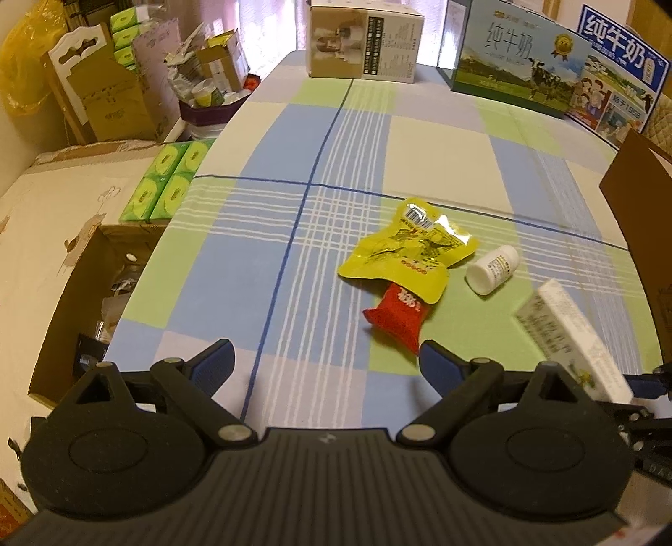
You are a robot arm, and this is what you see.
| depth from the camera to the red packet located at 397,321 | 18.5 cm |
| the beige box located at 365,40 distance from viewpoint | 39.3 cm |
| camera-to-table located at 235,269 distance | 23.6 cm |
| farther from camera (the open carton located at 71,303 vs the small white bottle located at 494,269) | the open carton |
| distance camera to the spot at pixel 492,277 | 21.0 cm |
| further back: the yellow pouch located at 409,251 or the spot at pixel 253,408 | the yellow pouch located at 409,251 |
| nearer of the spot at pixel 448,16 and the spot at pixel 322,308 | the spot at pixel 322,308 |
